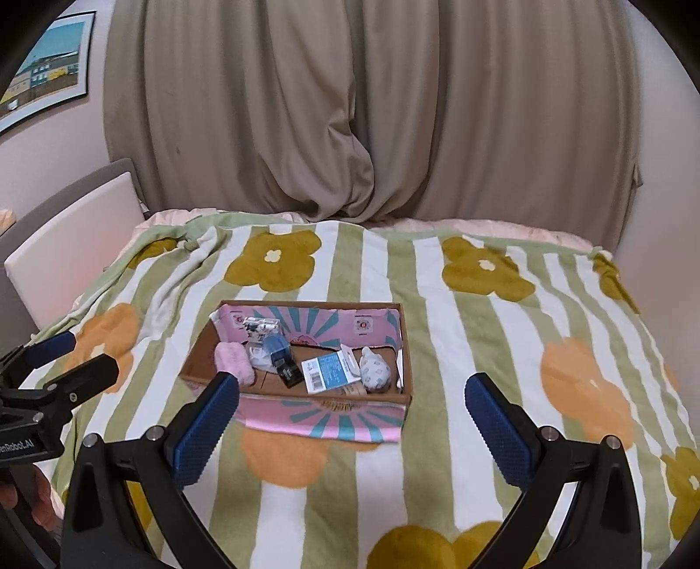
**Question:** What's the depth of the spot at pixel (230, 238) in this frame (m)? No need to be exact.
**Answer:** I'd estimate 0.76 m.

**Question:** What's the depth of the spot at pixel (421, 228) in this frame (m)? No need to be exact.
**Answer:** I'd estimate 0.80 m.

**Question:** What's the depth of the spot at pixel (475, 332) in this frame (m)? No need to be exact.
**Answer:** I'd estimate 0.44 m.

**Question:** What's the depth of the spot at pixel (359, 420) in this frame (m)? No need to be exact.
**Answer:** I'd estimate 0.31 m.

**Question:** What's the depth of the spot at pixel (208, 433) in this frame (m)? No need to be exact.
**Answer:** I'd estimate 0.07 m.

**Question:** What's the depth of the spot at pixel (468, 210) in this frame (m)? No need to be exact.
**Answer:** I'd estimate 0.83 m.

